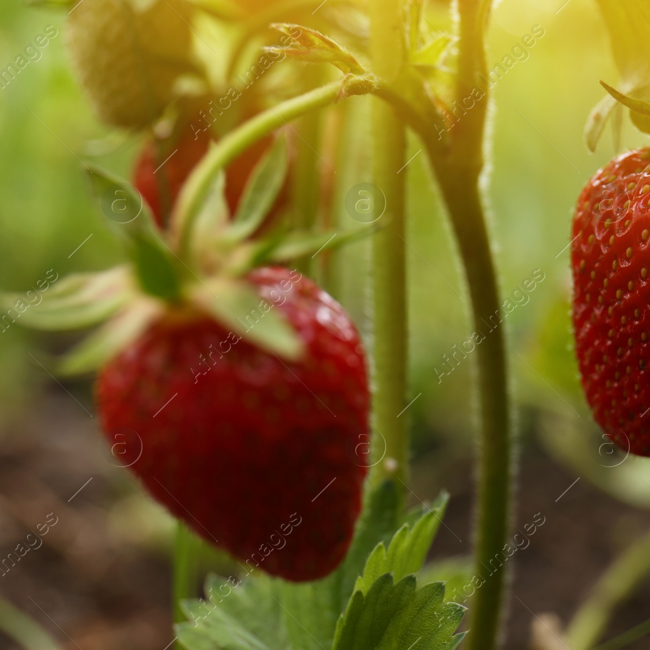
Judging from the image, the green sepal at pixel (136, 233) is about 1.7 centimeters long.
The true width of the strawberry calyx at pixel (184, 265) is 4.1 centimeters.
